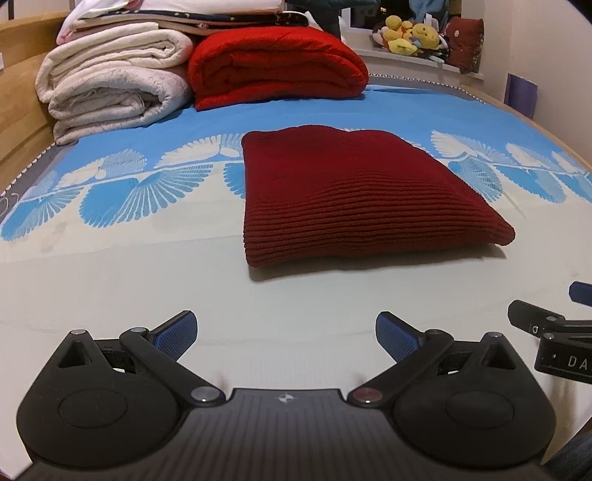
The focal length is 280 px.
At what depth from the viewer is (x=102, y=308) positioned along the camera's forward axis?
0.256 metres

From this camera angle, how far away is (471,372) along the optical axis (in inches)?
2.39

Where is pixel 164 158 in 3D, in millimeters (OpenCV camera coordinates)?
(-262, -185, 518)

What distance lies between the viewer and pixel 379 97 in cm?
84.6

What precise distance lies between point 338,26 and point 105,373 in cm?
116.7

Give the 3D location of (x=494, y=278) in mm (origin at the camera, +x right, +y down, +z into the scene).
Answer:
(247, 38, 262)

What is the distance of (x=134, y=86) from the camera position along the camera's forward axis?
24.78 inches

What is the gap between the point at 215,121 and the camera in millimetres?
674

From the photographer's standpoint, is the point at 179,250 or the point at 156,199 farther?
the point at 156,199

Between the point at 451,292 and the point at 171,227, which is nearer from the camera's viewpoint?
the point at 451,292

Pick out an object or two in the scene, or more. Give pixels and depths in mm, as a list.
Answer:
- bright red blanket [273,66]: 701 mm
- dark red ribbed knit garment [355,192]: 275 mm
- bed sheet [147,289]: 277 mm

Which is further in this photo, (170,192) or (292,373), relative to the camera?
(170,192)

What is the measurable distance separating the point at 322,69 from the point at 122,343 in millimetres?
889

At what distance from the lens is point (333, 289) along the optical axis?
0.893 feet

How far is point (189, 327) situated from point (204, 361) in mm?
116

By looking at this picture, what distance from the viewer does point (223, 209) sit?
37.9cm

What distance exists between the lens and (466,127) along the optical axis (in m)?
0.652

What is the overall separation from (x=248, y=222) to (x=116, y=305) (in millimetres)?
177
